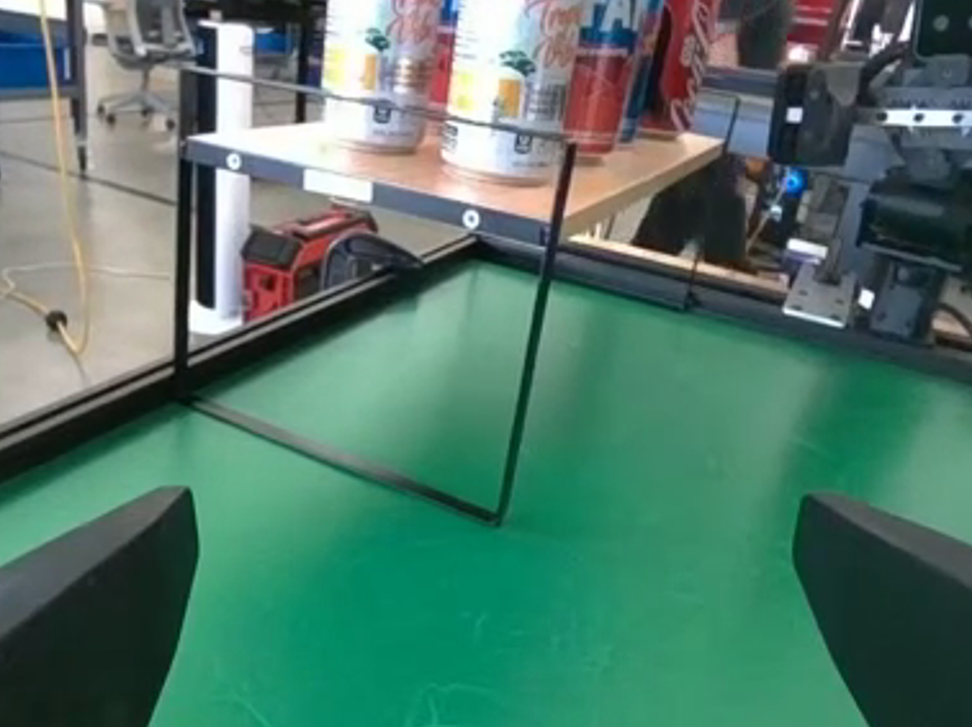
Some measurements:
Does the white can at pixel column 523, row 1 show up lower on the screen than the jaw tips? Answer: no
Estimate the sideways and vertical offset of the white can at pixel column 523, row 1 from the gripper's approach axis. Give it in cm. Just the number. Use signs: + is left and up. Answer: (-3.4, 8.9)
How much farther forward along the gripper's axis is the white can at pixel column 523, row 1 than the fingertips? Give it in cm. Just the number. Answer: 32.0
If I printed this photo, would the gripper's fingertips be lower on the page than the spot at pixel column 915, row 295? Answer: yes
